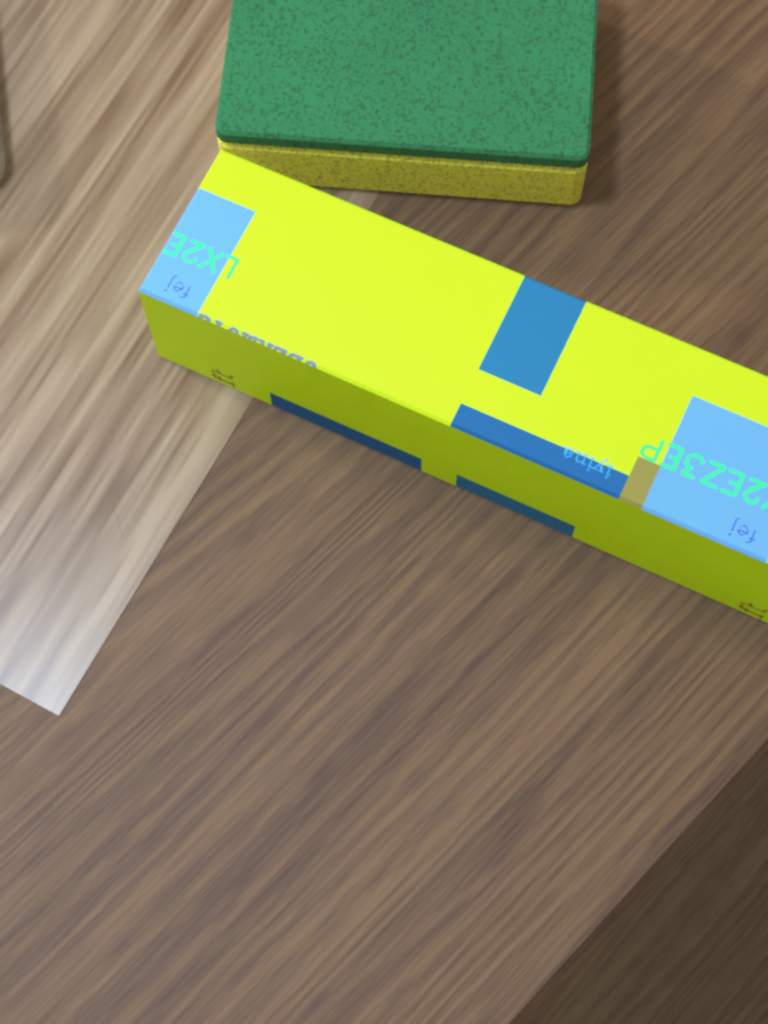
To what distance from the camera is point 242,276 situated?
448 millimetres

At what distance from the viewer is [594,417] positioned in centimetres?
43.3

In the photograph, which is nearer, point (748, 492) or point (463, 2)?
point (748, 492)

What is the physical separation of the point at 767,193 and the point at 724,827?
28.87 inches

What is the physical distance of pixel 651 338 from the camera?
44.1 centimetres

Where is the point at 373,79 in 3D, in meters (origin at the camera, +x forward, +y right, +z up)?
(0.485, -0.003, 0.126)

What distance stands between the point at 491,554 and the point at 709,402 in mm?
74

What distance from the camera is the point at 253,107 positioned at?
1.583ft

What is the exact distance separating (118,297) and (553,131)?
0.445 ft

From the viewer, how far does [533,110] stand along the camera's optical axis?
481 millimetres

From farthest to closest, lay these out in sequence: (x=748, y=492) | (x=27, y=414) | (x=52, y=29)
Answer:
1. (x=52, y=29)
2. (x=27, y=414)
3. (x=748, y=492)

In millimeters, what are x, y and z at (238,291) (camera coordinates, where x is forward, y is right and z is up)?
(446, -39, 59)

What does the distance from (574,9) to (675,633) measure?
18.7cm

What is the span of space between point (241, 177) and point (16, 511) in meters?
0.112

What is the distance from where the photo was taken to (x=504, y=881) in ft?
1.424

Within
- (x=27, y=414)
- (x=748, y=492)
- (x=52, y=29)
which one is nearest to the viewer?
(x=748, y=492)

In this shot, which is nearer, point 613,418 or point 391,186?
point 613,418

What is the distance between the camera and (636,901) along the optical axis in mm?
1138

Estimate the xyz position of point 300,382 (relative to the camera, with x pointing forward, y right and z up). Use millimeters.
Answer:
(454, -23, 35)

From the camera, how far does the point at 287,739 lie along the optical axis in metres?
0.447

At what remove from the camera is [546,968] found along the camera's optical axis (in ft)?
1.399

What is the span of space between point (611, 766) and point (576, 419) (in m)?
0.093

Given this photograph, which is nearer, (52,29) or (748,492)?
(748,492)
